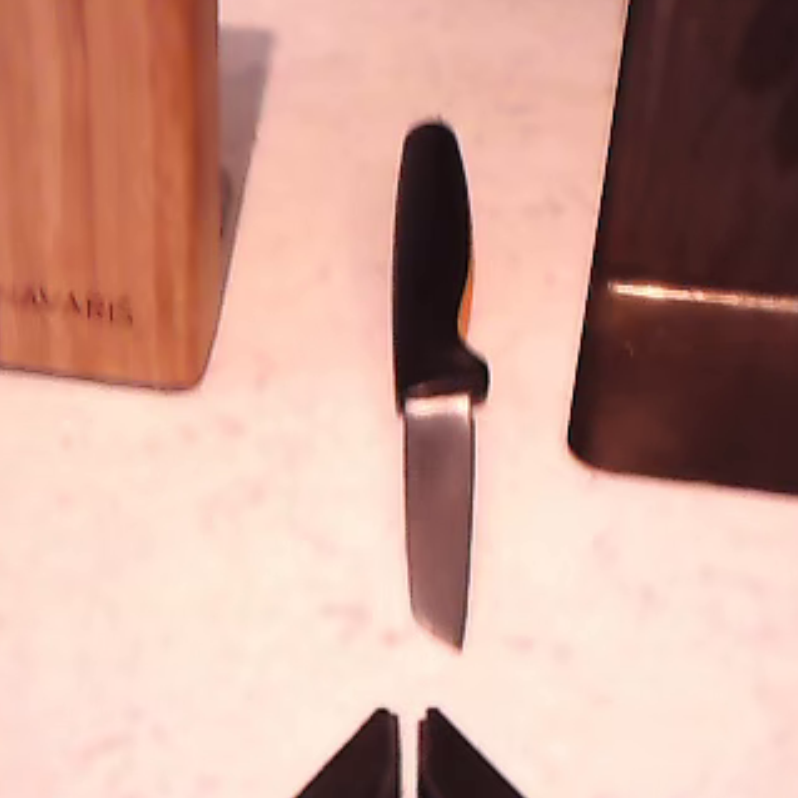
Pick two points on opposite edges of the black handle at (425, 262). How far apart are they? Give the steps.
Physical size ≈ 2.2 cm
Edges: (395, 265), (469, 260)
Size in the image = √((469 - 395)² + (265 - 260)²) = 74 px
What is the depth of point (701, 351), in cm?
66.7
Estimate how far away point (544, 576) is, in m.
0.264
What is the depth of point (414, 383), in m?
0.298
